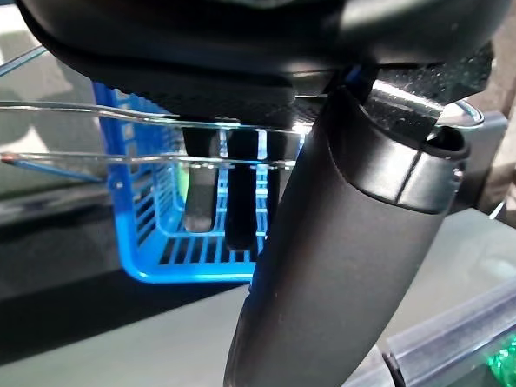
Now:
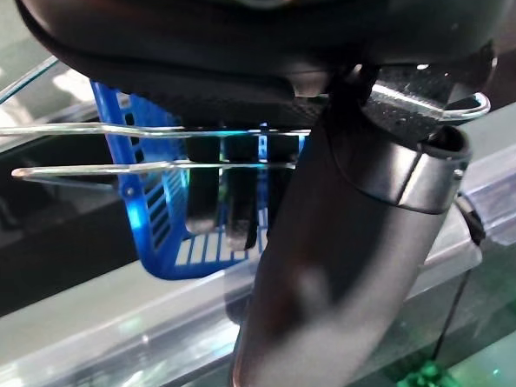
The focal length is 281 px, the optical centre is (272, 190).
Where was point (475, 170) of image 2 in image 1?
[423, 315]
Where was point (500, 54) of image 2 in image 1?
hidden
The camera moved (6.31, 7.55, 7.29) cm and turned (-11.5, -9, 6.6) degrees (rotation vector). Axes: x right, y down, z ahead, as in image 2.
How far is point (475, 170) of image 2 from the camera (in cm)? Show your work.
In image 1: (423, 315)
Lens distortion: small
Corrected for the turn = (423, 315) rotated by (11.5, 9, -6.6) degrees = (485, 241)
Shift in y = 241 - 170 = 71 px
Pixels from centre = 241 - 190 = 51 px
Depth = (focal length × move down - pixels from centre × move ahead) / shift = (281 × 7.55 - 51 × 7.29) / 71 = (2121.55 - 371.79) / 71 = 1749.76 / 71 = 24.6 cm
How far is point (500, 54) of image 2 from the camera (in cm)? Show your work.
In image 1: hidden, so can't triangulate
Estimated depth ≈ 66.9 cm
